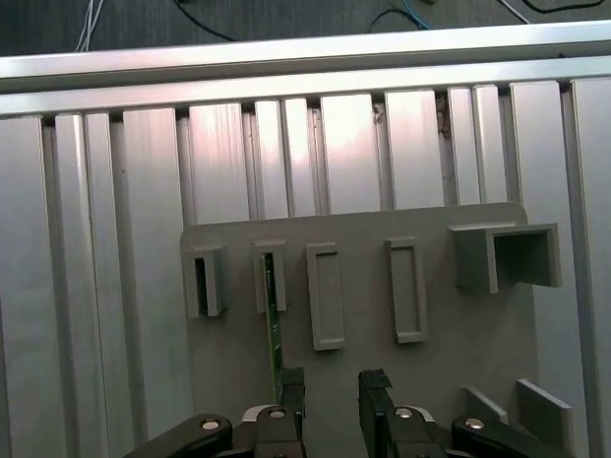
The estimated distance from the grey holder plate seen at (437, 368) to the slatted metal table seen at (92, 240) is 219 millimeters.
From the lens, the slatted metal table seen at (92, 240) is about 233 millimeters away.
Along the camera's viewing axis, the grey holder plate seen at (437, 368) is 227 millimeters out.
Seen from the camera, the surface at (150, 416) lies at a depth of 228 millimeters.
Relative to the camera, the surface at (286, 73) sits at a depth of 243 millimeters.
The depth of the surface at (246, 28) exceeds that of the surface at (242, 380) by 852 millimeters.
